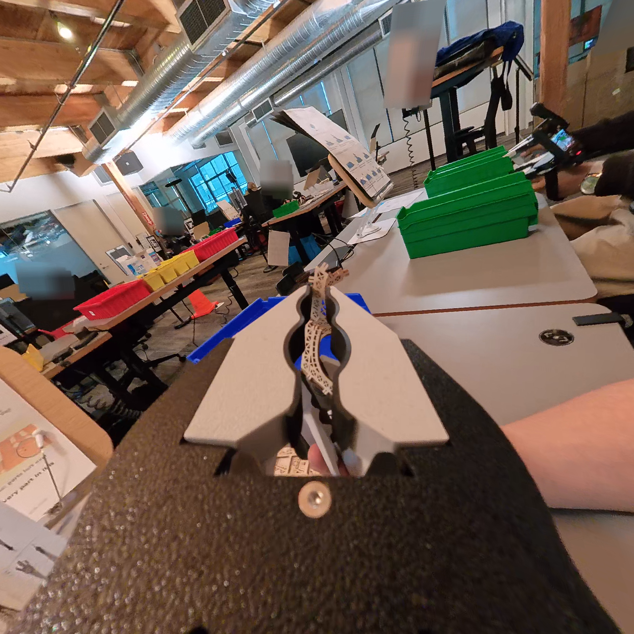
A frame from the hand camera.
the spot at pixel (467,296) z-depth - 20.2 inches
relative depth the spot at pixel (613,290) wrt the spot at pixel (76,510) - 8.7 inches
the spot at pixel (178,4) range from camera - 129.5 inches
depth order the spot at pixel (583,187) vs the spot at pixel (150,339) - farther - the spot at pixel (150,339)
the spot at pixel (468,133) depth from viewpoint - 96.9 inches
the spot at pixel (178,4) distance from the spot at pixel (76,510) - 206.8 inches
